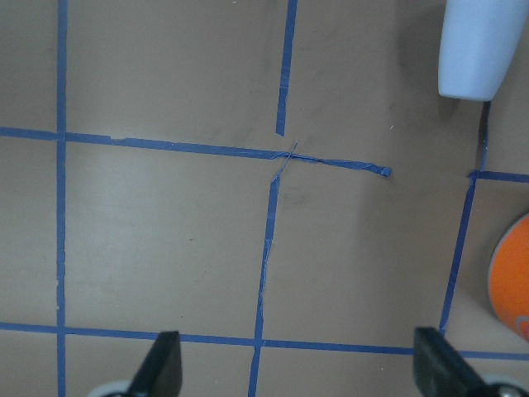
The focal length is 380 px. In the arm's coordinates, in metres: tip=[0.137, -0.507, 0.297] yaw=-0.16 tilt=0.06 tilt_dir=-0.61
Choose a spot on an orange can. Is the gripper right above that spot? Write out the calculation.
Orange can: pixel (514, 277)
Going straight down, the gripper lands at: (264, 216)
Offset right in the picture ~ 0.270 m
Offset up in the picture ~ -0.067 m
Picture right, in the arm's axes = (cos(yaw), sin(yaw)) = (cos(-0.16), sin(-0.16)) = (0.987, -0.159)
Picture up, in the arm's axes = (-sin(yaw), cos(yaw)) = (0.159, 0.987)
Move = offset right * picture right + offset up * picture up = 0.270 * (0.987, -0.159) + (-0.067) * (0.159, 0.987) = (0.256, -0.109) m
New position = tip + move = (0.137, -0.507) + (0.256, -0.109) = (0.393, -0.616) m
Length of the move = sqrt(0.256**2 + (-0.109)**2) = 0.278 m
Lined up (within 0.02 m)? 0.278 >= 0.02, so no
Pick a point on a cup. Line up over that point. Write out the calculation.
Cup: pixel (475, 45)
Going straight down, the gripper lands at: (264, 216)
Offset right in the picture ~ 0.204 m
Offset up in the picture ~ 0.174 m
Picture right, in the arm's axes = (cos(yaw), sin(yaw)) = (cos(-0.16), sin(-0.16)) = (0.987, -0.159)
Picture up, in the arm's axes = (-sin(yaw), cos(yaw)) = (0.159, 0.987)
Move = offset right * picture right + offset up * picture up = 0.204 * (0.987, -0.159) + 0.174 * (0.159, 0.987) = (0.229, 0.139) m
New position = tip + move = (0.137, -0.507) + (0.229, 0.139) = (0.366, -0.368) m
Length of the move = sqrt(0.229**2 + 0.139**2) = 0.268 m
Lined up before moving (within 0.02 m)? 0.268 >= 0.02, so no
